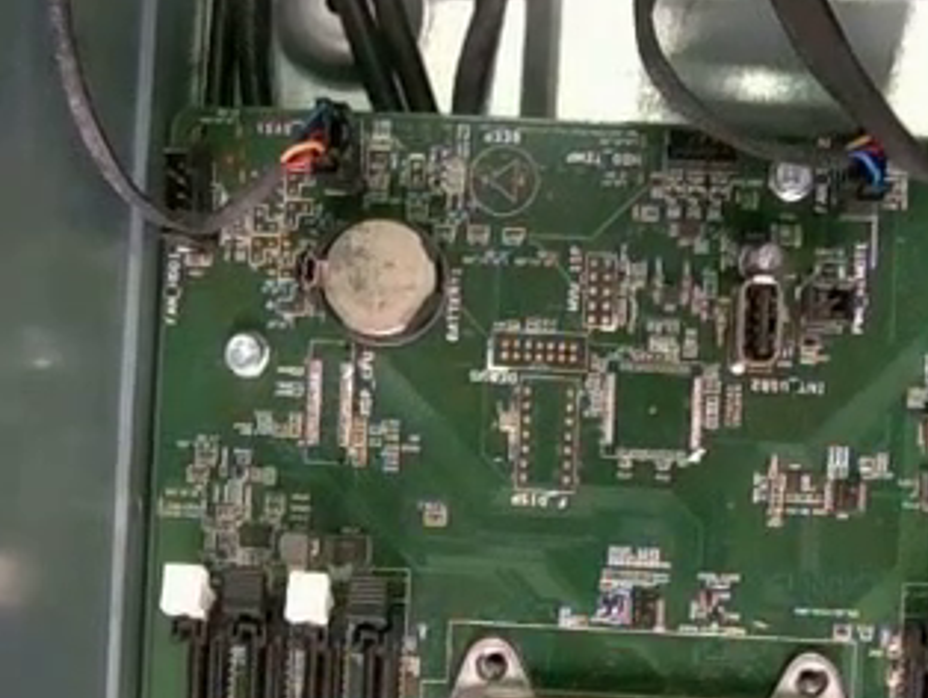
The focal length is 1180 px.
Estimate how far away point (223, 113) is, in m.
0.209
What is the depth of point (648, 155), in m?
0.207
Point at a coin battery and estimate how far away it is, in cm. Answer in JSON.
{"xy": [385, 279], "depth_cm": 20.1}
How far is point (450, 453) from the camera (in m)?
0.207
